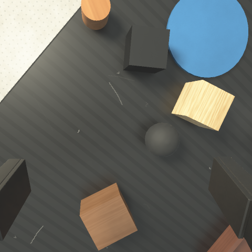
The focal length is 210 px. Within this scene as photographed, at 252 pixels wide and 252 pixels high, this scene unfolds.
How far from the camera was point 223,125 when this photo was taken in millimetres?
273

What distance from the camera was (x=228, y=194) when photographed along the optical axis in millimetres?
97

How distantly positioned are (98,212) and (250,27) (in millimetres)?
277

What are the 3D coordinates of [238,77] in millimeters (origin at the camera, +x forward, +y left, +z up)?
(268, -137, 59)

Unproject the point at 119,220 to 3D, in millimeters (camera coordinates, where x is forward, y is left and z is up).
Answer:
(227, 7, -101)

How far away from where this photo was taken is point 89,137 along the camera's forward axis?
24.6cm

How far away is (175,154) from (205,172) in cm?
4.8

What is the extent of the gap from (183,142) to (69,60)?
0.542 ft

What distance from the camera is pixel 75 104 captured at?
23.9 centimetres

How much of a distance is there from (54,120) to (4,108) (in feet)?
0.181

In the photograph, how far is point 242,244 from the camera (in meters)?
0.295

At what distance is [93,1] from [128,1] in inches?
1.97

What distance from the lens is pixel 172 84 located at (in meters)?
0.255

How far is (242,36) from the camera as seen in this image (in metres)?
0.258

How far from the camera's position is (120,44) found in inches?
9.44

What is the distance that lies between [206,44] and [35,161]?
0.238 metres

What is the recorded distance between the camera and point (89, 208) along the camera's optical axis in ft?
0.737

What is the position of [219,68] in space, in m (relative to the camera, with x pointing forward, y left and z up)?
(0.258, -0.110, 0.068)
